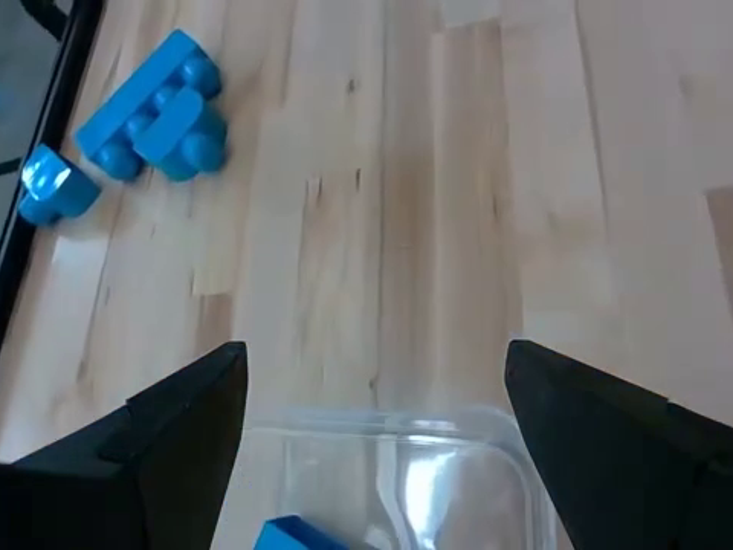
How far from the camera would you say point (668, 336) is? In inches, please. Reply in plain English.
The camera's distance to point (668, 336) comes out to 9.1 inches.

Measure point (602, 188) to point (668, 336), straight line. In inches, please. Reply in plain English.
A string stretched from point (602, 188) to point (668, 336) would measure 3.2 inches.

Judging from the image, how far is point (701, 67) from point (452, 512)? In inches, please. Reply in plain English.
The Euclidean distance from point (701, 67) to point (452, 512) measures 10.3 inches.

Estimate depth: point (661, 245). In inches, please. Reply in plain English.
From where the picture was taken, point (661, 245) is about 9.7 inches away.

Point (701, 67) is how far from the camera? In inches, please. Reply in plain English.
Measured from the camera, point (701, 67) is 10.7 inches away.

How far is point (571, 472) from where the picture was taken? In inches, please. Reply in plain English.
Along the camera's viewing axis, point (571, 472) is 3.4 inches out.

So how far away from us is point (602, 188) in this picture? In inches, please. Reply in plain English.
The camera sees point (602, 188) at a depth of 10.5 inches.

Depth estimate for point (452, 512), please. In inches, please. Reply in plain English.
The range from the camera to point (452, 512) is 9.2 inches.

